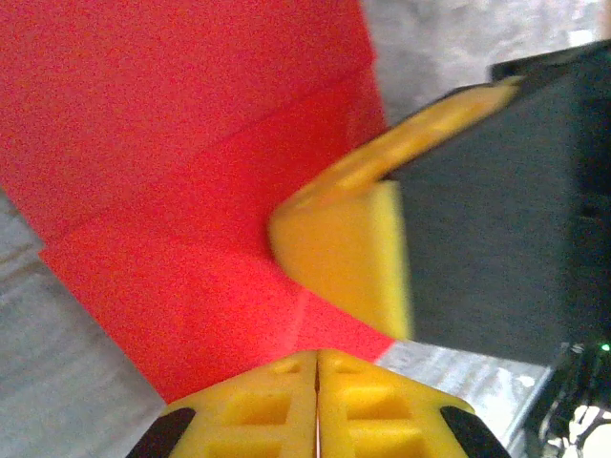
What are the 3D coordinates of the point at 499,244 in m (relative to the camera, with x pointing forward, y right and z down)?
(0.070, 0.036, 0.003)

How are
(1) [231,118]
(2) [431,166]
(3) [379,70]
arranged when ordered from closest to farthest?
(2) [431,166]
(1) [231,118]
(3) [379,70]

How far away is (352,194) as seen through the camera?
7.5cm

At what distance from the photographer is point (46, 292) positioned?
73mm

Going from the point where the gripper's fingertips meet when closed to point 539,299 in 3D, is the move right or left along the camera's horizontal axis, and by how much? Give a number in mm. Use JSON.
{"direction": "right", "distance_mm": 44}

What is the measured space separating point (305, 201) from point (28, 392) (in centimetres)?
7.0

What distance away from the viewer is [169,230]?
0.09 m

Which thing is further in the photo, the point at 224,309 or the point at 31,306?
the point at 224,309

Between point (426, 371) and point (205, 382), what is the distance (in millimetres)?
108

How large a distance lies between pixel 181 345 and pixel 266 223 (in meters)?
0.04

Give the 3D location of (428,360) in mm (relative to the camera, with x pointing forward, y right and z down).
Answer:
(166, 52, 58)

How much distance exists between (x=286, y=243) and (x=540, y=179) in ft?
0.18

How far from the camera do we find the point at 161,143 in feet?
0.27

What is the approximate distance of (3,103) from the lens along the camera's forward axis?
0.210ft

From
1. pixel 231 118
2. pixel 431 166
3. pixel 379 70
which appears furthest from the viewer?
pixel 379 70

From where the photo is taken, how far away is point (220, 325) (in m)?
0.10

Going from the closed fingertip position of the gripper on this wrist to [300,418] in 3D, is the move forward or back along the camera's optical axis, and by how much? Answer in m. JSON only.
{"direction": "back", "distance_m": 0.032}

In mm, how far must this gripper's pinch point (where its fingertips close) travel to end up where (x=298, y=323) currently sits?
23

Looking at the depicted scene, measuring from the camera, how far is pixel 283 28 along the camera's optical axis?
0.308 ft

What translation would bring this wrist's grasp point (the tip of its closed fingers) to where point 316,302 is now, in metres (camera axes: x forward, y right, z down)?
(0.025, 0.001, -0.012)

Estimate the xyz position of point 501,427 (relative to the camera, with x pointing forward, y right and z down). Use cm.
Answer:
(23.8, 12.3, 12.7)

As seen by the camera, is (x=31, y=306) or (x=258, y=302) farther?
(x=258, y=302)

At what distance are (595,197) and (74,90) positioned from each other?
0.10 m

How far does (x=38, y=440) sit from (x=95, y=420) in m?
0.01

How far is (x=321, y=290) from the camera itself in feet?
0.29

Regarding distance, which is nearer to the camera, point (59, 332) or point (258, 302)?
point (59, 332)

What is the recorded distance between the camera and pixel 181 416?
0.201 feet
